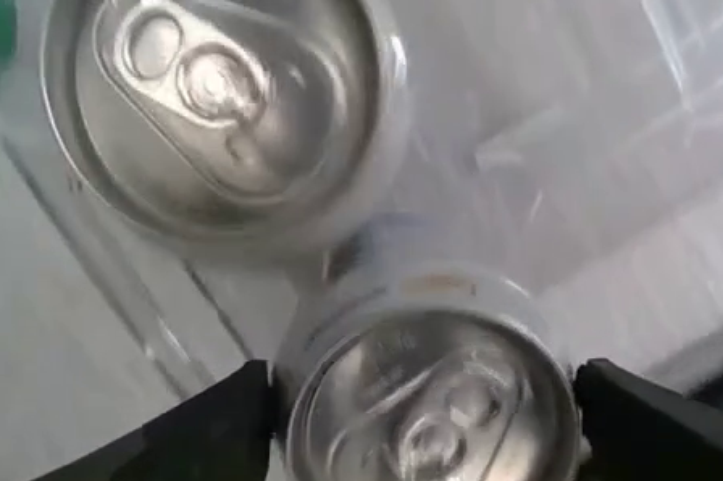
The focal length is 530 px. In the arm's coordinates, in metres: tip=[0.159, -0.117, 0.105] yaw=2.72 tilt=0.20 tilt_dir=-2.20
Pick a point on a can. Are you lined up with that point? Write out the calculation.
Can: pixel (431, 425)
Spot straight below the gripper: (432, 380)
Gap right in the image ≈ -0.003 m
Gap up in the image ≈ -0.001 m
Image right, in the arm's axes = (cos(yaw), sin(yaw)) = (cos(2.72), sin(2.72)) = (-0.912, 0.409)
Image up, in the arm's axes = (-sin(yaw), cos(yaw)) = (-0.409, -0.912)
Move = gap right × image right + gap up × image up = -0.003 × (-0.912, 0.409) + (-0.001) × (-0.409, -0.912) = (0.003, 0.000) m
Goal = tip + move = (0.159, -0.117) + (0.003, 0.000) = (0.162, -0.117) m
Length of the move = √(0.003² + 0.000²) = 0.003 m
Lined up (within 0.02 m)? 0.003 < 0.02, so yes
